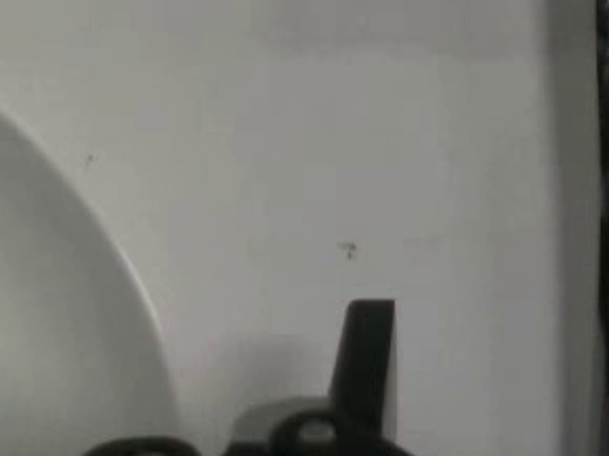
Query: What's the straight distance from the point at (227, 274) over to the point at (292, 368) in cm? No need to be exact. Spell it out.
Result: two centimetres
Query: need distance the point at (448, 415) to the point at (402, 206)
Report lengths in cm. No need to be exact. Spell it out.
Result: four centimetres
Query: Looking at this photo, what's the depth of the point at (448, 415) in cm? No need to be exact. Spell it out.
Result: twenty-four centimetres
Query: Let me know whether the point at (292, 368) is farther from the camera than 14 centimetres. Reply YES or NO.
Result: YES
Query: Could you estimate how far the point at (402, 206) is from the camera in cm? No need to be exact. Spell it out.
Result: twenty-four centimetres
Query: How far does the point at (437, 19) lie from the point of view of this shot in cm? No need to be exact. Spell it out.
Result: twenty-four centimetres
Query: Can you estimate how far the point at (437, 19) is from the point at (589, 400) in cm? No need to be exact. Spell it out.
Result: eight centimetres
